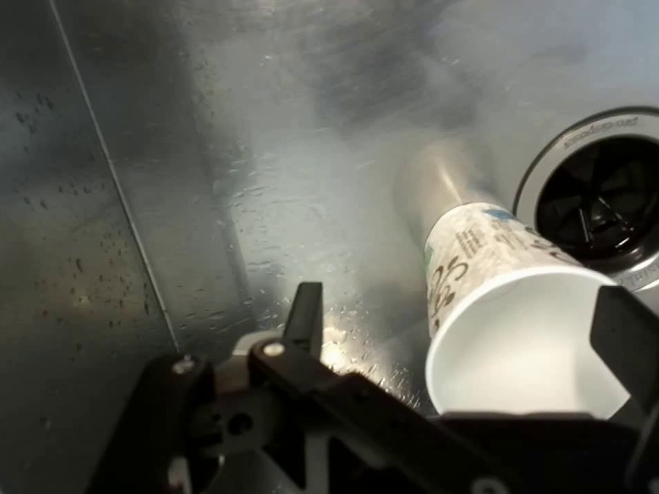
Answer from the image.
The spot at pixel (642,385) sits 0.13 meters from the camera.
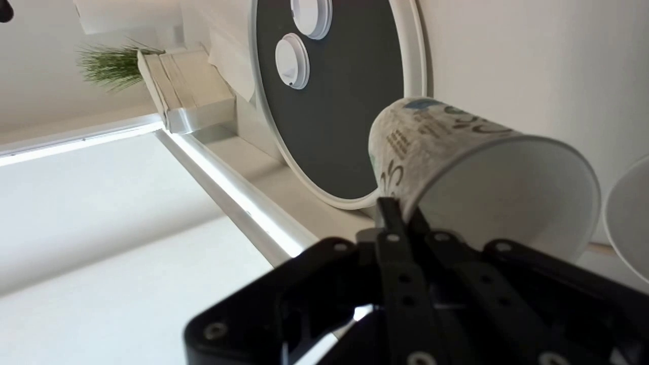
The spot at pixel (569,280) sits 0.10 meters from the camera.
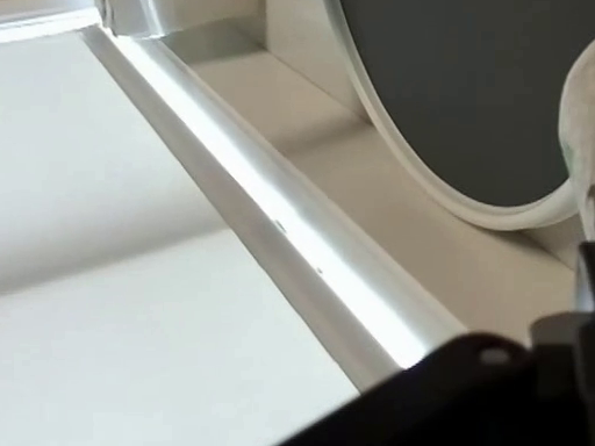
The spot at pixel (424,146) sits 0.74 meters from the camera.
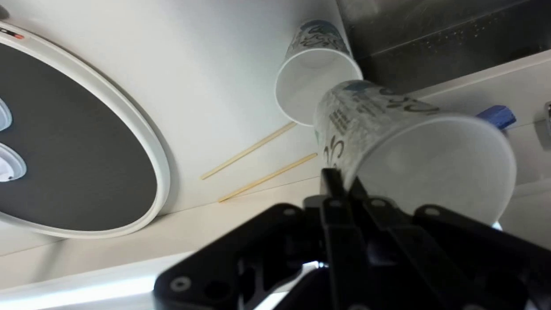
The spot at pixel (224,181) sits 0.59 meters from the camera.
